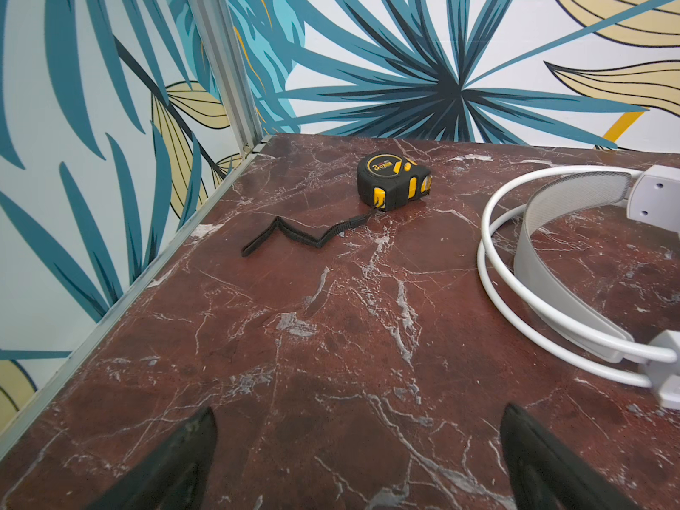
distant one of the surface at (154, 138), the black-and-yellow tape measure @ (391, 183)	the surface at (154, 138)
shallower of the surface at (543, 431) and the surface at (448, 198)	the surface at (543, 431)
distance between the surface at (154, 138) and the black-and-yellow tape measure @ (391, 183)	27.1 centimeters
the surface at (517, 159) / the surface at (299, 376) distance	34.1 centimeters
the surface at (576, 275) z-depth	22.2 centimeters
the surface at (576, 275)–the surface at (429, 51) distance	29.3 centimeters
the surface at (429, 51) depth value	34.7 centimeters
